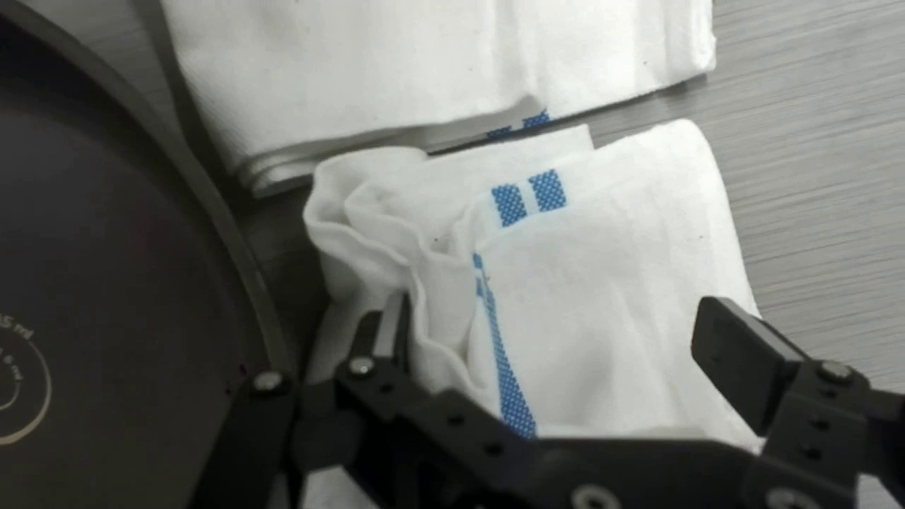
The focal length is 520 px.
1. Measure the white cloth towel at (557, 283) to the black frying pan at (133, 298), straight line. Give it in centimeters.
18.0 cm
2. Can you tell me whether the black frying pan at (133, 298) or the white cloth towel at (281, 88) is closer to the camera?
The white cloth towel
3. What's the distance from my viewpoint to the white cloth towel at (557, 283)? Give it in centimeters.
18.4 cm
